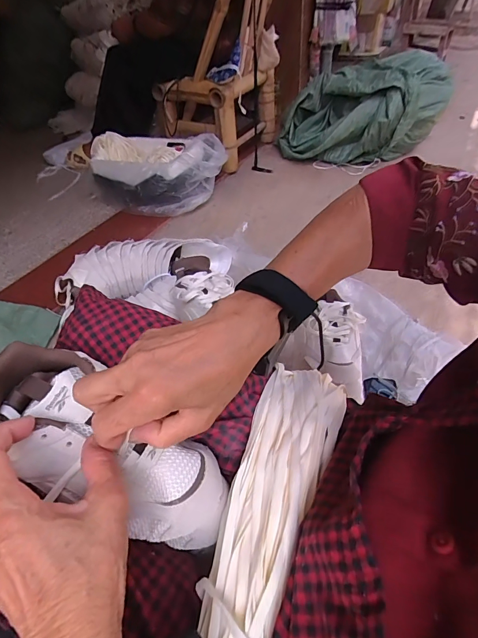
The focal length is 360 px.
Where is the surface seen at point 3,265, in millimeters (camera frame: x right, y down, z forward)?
(-723, -164, 1101)

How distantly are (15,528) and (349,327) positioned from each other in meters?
0.61

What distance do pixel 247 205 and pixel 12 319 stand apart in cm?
86.1

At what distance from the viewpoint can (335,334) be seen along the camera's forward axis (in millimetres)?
697

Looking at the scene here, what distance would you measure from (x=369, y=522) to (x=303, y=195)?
1418mm

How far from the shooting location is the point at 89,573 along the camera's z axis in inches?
7.94

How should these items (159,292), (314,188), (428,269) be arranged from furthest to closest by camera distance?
(314,188), (159,292), (428,269)

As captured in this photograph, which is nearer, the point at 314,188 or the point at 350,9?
the point at 314,188

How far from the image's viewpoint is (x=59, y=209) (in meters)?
1.31

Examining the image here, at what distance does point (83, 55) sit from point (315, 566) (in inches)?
89.73

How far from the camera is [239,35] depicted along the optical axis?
120.6 cm

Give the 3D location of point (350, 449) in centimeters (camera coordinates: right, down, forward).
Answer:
(8.8, 10.2, 28.1)

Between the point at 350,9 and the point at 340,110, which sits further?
the point at 350,9

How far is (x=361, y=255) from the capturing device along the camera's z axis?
32.0cm

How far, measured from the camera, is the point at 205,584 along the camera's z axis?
0.27 m

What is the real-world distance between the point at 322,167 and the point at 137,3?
117.4 cm

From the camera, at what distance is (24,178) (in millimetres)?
2090

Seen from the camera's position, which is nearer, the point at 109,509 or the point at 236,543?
the point at 109,509

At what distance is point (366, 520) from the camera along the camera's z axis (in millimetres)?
200

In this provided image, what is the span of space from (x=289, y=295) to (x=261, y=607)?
0.723 ft

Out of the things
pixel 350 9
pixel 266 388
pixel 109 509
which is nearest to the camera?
pixel 109 509

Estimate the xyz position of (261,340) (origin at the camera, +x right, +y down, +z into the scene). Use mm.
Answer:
(17, 16, 276)

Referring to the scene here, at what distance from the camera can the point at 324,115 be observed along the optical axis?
5.111 ft
